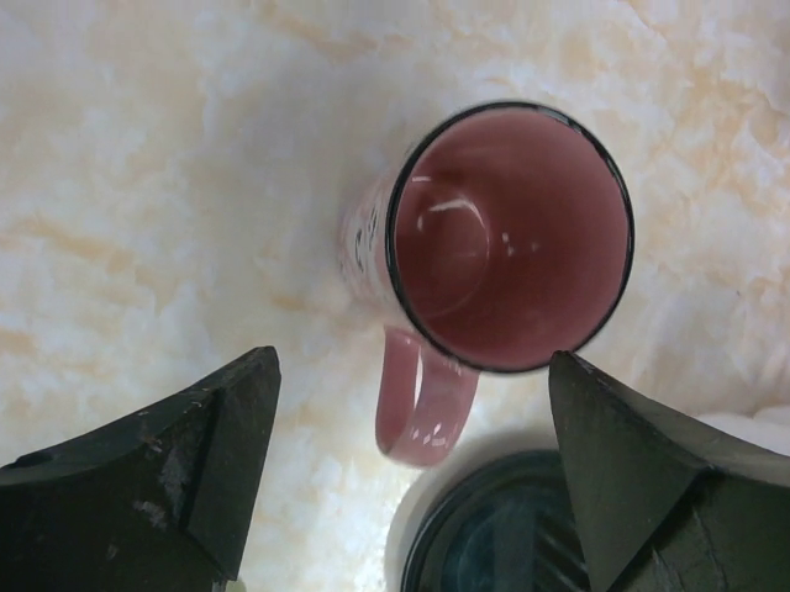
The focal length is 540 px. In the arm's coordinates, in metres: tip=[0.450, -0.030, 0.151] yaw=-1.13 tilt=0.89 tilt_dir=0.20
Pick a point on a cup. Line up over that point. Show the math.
Cup: pixel (507, 236)
Going straight down, the gripper lands at: (338, 329)
Gap right in the image ~ 0.078 m
Gap up in the image ~ 0.047 m
Image right, in the arm's axes = (cos(yaw), sin(yaw)) = (cos(-1.13), sin(-1.13)) = (0.427, -0.904)
Image up, in the arm's axes = (-sin(yaw), cos(yaw)) = (0.904, 0.427)
Move = gap right * image right + gap up * image up = 0.078 * (0.427, -0.904) + 0.047 * (0.904, 0.427) = (0.076, -0.050) m
New position = tip + move = (0.450, -0.030) + (0.076, -0.050) = (0.526, -0.080) m
Length of the move = sqrt(0.076**2 + (-0.050)**2) = 0.091 m
Lined up to begin with (within 0.02 m)? 0.091 >= 0.02, so no
